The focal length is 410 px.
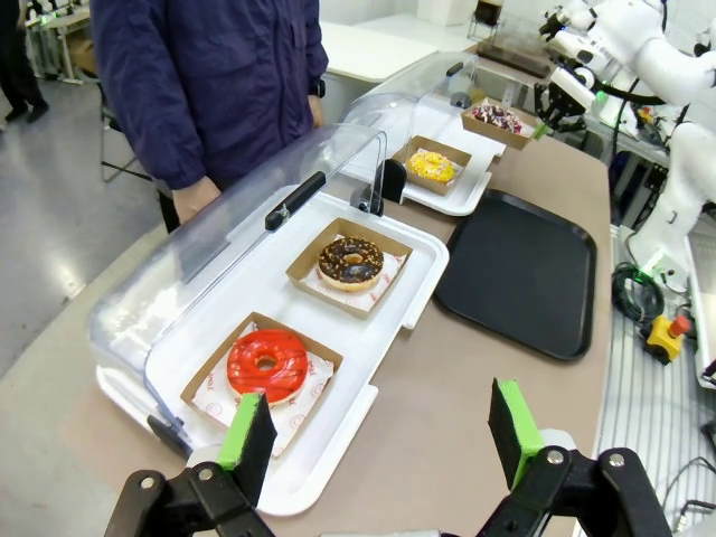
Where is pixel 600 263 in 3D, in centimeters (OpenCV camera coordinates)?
(45.8, -2.1, 67.3)

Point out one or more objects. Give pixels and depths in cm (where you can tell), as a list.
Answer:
- chocolate donut (349, 261): 57.2 cm
- raised clear lid (241, 224)
- red donut (266, 365): 44.9 cm

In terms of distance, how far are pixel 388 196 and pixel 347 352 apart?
330 mm

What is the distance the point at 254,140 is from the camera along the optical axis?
68.1cm

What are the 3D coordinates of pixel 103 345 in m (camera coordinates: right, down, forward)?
(-0.220, 0.061, 0.300)

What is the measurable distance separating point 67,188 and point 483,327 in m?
2.48

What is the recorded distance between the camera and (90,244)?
1712 mm

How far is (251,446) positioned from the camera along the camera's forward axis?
11.1 centimetres

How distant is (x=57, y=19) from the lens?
2.37m

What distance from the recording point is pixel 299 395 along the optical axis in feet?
1.45

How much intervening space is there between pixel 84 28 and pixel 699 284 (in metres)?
4.62

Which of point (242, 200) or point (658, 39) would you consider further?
point (658, 39)

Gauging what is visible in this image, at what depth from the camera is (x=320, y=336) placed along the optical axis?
50.6 centimetres

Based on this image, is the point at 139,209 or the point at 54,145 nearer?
the point at 139,209

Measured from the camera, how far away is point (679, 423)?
1.945ft

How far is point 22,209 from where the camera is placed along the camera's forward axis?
72.19 inches

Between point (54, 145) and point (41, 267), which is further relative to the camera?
point (54, 145)

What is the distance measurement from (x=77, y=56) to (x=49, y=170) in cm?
152.6
